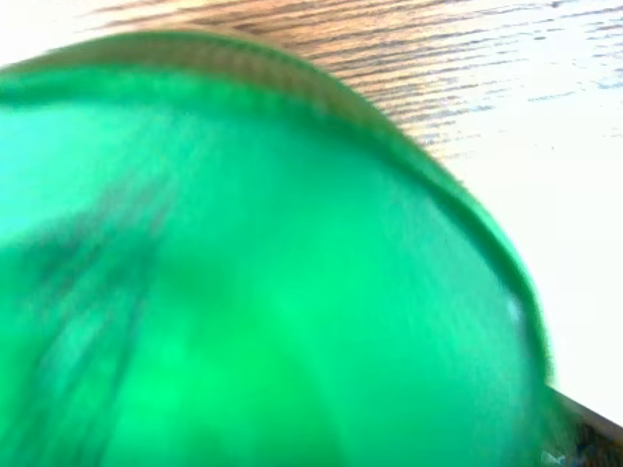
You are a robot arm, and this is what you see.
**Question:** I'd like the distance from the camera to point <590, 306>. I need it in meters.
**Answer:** 0.151 m.

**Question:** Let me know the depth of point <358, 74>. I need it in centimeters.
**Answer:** 10.7 cm.

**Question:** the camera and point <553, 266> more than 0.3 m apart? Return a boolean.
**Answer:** false

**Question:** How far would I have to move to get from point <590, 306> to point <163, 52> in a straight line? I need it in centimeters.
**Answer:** Close to 15.1 cm.

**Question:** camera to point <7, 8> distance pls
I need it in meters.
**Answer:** Roughly 0.090 m.

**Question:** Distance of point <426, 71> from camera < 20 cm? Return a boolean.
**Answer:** true

